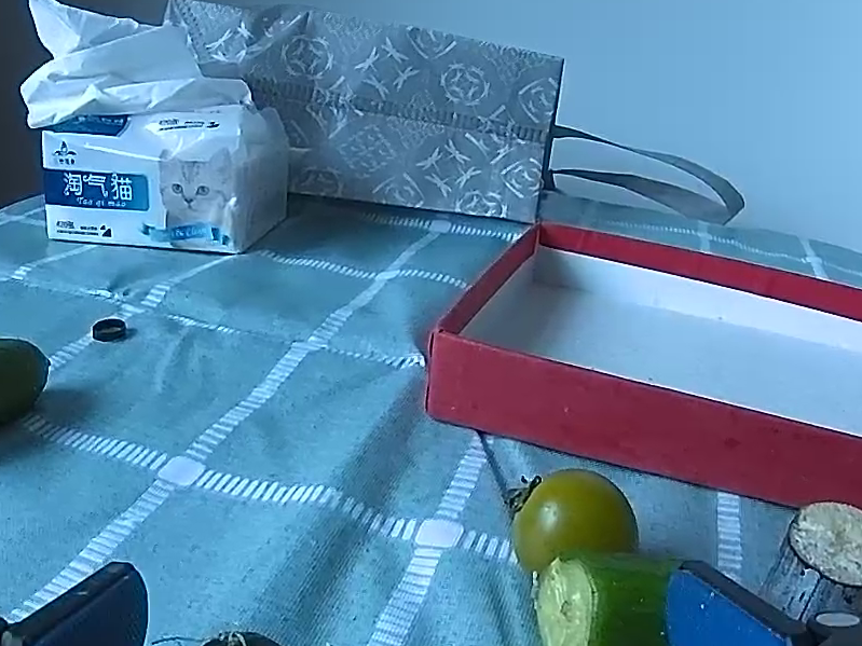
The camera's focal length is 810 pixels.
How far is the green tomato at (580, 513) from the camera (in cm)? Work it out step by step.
Physical size ~ 3.4 cm
Edge pixels: (509, 531), (629, 502)
Apparent size = sqrt((629 - 509)**2 + (531 - 502)**2) = 123 px
Depth = focal length * physical size / apparent size = 810 * 3.4 / 123 = 22.4 cm
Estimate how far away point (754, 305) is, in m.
0.413
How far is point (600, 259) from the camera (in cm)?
43.7
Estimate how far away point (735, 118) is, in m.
0.739
